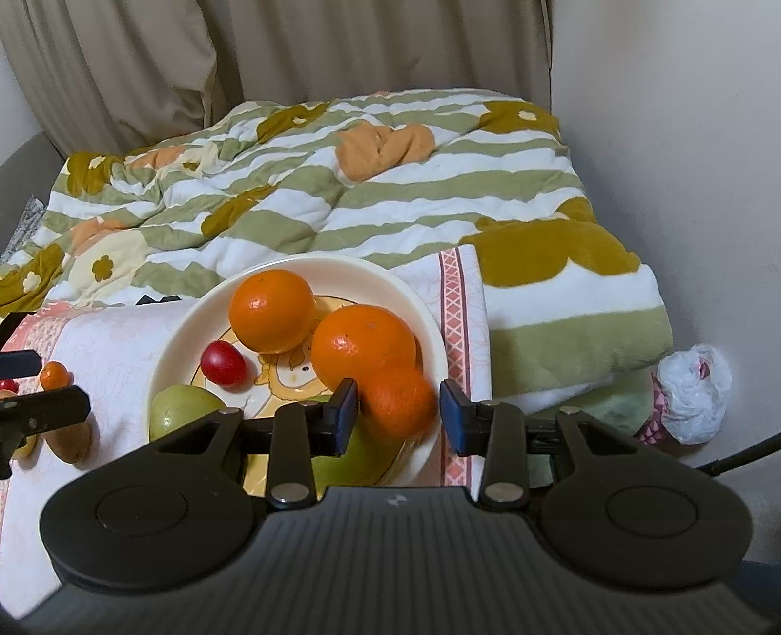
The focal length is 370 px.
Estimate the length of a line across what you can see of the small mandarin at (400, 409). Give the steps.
Real size ~ 3.4 cm
Edge pixels: (394, 369), (405, 439)
Size in pixels = sqrt((405 - 394)**2 + (439 - 369)**2) = 71 px
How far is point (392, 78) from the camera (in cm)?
110.6
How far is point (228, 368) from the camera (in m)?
0.219
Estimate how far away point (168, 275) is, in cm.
61.8
